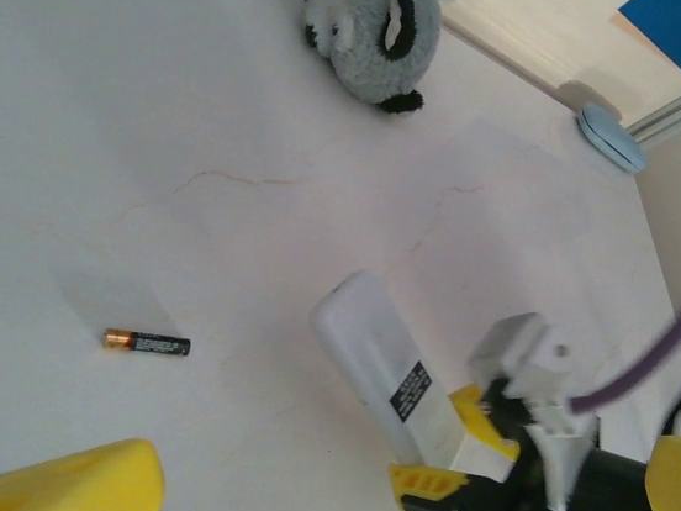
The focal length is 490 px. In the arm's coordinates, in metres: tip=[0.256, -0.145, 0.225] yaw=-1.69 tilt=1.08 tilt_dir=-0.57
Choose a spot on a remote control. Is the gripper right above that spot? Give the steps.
Remote control: pixel (370, 357)
Where the gripper would land: (141, 501)
Error right in the image: about 0.082 m
Error up in the image: about 0.071 m
Image right, in the arm's axes = (cos(yaw), sin(yaw)) = (cos(-1.69), sin(-1.69)) = (-0.119, -0.993)
Image up, in the arm's axes = (-sin(yaw), cos(yaw)) = (0.993, -0.119)
Move = error right * image right + error up * image up = 0.082 * (-0.119, -0.993) + 0.071 * (0.993, -0.119) = (0.061, -0.090) m
Goal = tip + move = (0.256, -0.145) + (0.061, -0.090) = (0.317, -0.235) m
Distance to move = sqrt(0.061^2 + (-0.090)^2) = 0.109 m
Lined up (within 0.02 m)? 0.109 >= 0.02, so no
